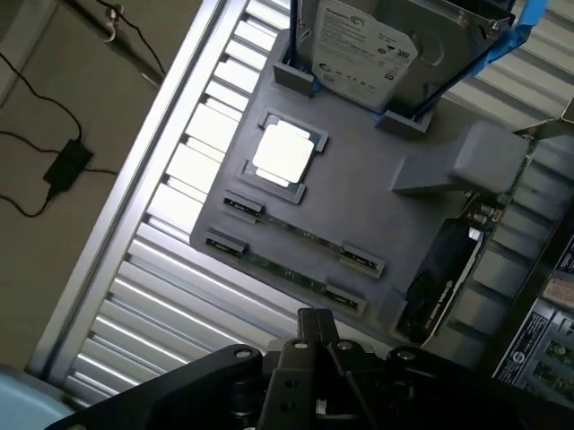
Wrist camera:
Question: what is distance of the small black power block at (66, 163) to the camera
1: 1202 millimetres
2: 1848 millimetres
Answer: 1

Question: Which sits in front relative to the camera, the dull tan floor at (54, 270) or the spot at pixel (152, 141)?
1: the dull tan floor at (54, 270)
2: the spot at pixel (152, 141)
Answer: 2

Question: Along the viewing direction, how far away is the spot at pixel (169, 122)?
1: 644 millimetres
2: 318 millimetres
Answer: 2

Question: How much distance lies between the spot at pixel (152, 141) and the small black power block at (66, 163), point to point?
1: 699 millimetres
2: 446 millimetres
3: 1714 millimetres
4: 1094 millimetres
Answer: 4

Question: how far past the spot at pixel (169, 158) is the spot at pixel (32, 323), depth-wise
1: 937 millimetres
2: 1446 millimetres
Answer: 1

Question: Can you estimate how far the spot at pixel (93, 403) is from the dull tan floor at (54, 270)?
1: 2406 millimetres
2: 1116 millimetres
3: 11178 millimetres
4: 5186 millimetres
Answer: 2

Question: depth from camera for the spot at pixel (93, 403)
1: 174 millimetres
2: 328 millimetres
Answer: 2

